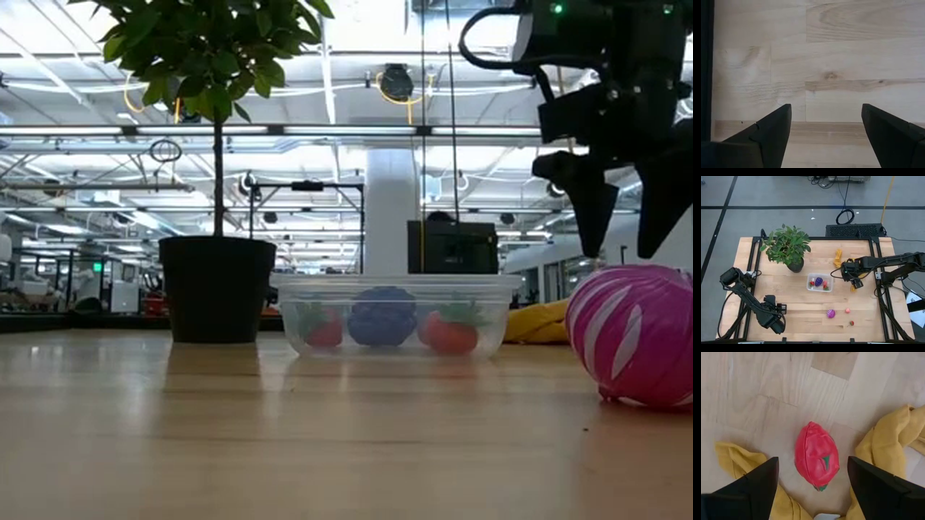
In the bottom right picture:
the yellow cloth at (902, 440) lateral displacement from the jaws (mm; use signs: + is right) ... 111
lateral gap from the gripper to the red strawberry at (817, 455) (mm; use signs: + is right) ... 8
the yellow cloth at (902, 440) forward distance from tips along the approach axis (mm) ... 65
